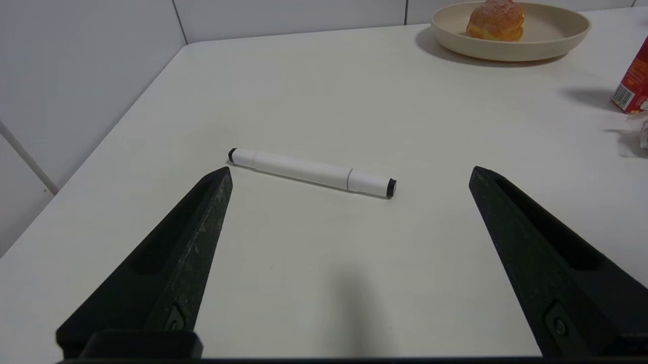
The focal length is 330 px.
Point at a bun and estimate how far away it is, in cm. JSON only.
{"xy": [494, 19], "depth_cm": 44.0}
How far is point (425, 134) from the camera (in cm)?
33.1
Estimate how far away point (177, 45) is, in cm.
55.5
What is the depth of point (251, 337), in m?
0.199
